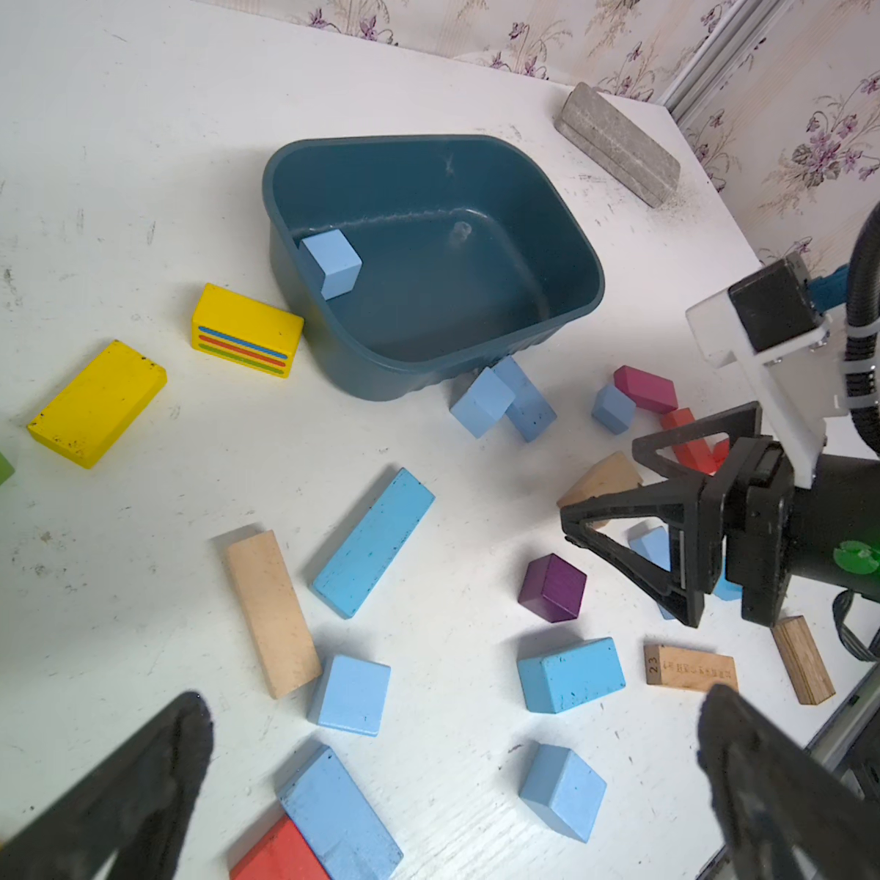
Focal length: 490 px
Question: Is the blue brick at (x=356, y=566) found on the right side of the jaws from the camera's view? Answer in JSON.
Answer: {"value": false}

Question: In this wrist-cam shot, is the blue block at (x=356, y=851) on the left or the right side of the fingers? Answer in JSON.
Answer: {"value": "left"}

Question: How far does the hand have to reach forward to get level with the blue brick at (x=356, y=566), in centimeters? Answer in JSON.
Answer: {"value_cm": 15.4}

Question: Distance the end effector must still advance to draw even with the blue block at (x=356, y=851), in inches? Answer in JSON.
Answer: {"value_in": 2.3}

